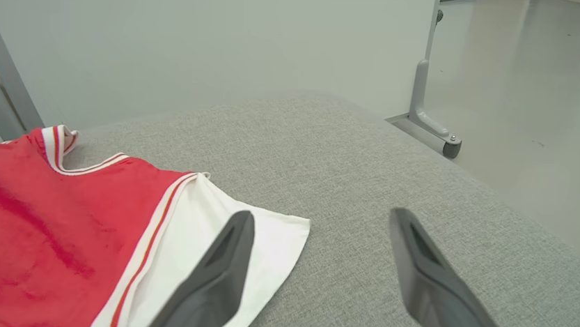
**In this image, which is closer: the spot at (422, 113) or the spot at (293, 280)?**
The spot at (293, 280)

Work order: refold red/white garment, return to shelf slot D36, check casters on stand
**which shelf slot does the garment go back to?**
It goes back to slot D36.

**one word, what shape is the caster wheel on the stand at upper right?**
Round

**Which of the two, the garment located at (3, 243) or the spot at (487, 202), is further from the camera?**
The spot at (487, 202)

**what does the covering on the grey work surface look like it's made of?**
It looks like a woven fabric.

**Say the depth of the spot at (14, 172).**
About 26.4 cm

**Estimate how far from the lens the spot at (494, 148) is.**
About 127.3 cm

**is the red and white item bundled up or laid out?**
It's laid out fairly flat on the surface.

